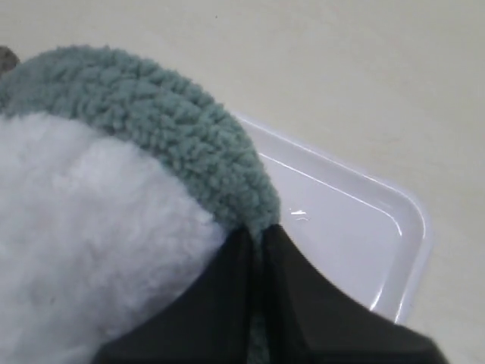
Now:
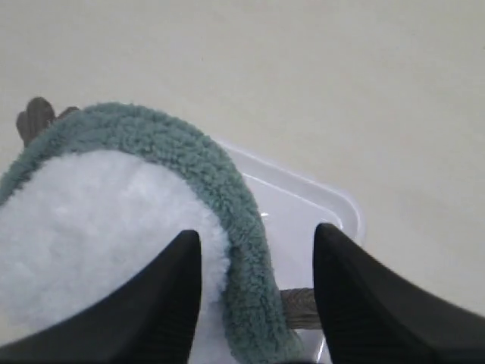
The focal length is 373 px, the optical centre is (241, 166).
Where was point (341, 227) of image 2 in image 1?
[399, 234]
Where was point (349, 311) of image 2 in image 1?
on the gripper
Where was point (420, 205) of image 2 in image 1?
out of view
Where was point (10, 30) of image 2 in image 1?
out of view
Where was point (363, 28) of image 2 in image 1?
out of view
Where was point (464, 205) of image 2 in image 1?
out of view
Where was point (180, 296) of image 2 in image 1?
on the gripper
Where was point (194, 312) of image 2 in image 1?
on the gripper
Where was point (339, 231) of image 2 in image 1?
on the gripper
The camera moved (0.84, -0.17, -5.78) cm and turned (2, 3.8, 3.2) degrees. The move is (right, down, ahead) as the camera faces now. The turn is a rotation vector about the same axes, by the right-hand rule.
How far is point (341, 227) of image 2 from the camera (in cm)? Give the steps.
In image 1: (399, 234)
Lens distortion: small
Corrected for the turn = (399, 234) rotated by (-2, -3.8, -3.2) degrees = (375, 238)
Parallax in x = 375 − 341 = 34 px
Pixels from centre = 375 − 241 = 134 px
Depth = (focal length × move right − pixels from centre × move ahead) / parallax = (373 × 0.84 − 134 × (-5.78)) / 34 = (313.32 − (-774.52)) / 34 = 1087.84 / 34 = 32.0 cm
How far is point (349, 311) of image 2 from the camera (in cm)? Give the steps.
In image 1: it moves with the camera, so can't triangulate
Estimated depth ≈ 8.3 cm
